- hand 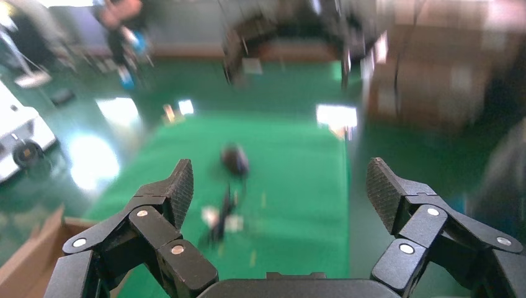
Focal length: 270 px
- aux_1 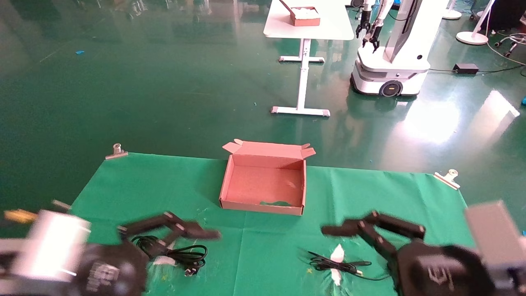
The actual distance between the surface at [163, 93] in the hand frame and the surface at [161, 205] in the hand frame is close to 0.74 m.
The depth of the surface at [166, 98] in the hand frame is 0.76 m.
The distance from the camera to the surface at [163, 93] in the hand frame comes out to 0.78 m.
